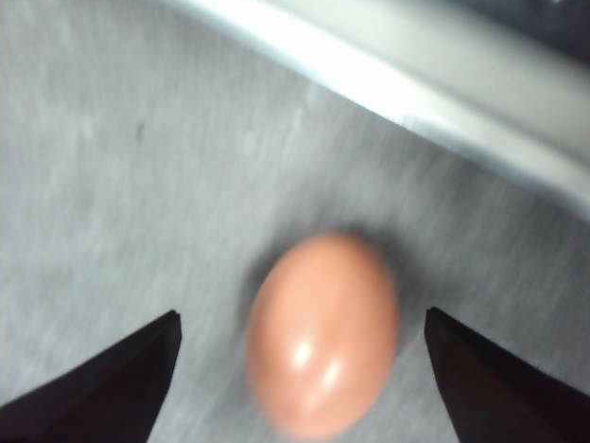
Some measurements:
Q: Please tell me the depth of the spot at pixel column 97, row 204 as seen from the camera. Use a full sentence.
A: Along the camera's viewing axis, the spot at pixel column 97, row 204 is 162 mm out.
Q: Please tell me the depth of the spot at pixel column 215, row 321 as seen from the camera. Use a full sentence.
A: Along the camera's viewing axis, the spot at pixel column 215, row 321 is 151 mm out.
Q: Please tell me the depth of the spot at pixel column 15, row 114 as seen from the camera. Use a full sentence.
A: Along the camera's viewing axis, the spot at pixel column 15, row 114 is 172 mm out.
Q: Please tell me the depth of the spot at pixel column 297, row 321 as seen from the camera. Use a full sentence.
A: Along the camera's viewing axis, the spot at pixel column 297, row 321 is 114 mm out.
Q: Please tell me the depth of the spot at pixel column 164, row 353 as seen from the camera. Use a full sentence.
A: Along the camera's viewing axis, the spot at pixel column 164, row 353 is 110 mm out.
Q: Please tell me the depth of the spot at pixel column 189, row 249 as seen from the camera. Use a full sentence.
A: Along the camera's viewing axis, the spot at pixel column 189, row 249 is 156 mm out.
